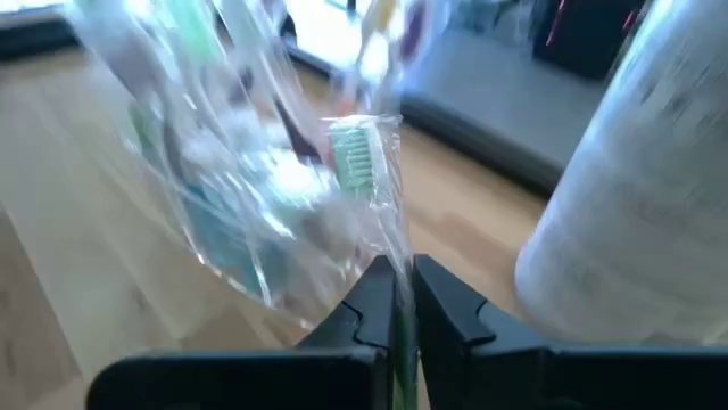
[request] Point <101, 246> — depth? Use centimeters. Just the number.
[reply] 25.6
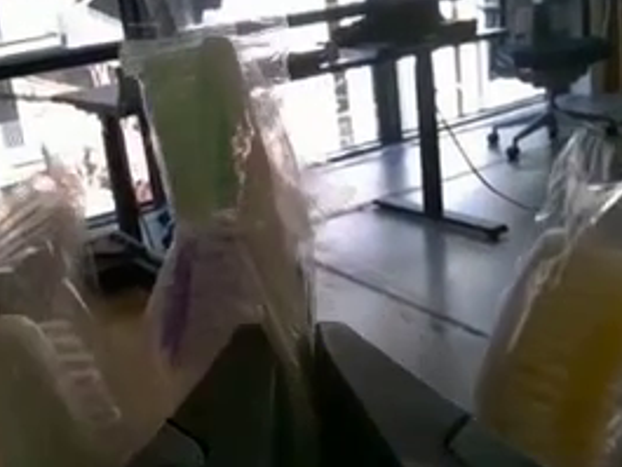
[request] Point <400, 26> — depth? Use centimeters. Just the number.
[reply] 295.7
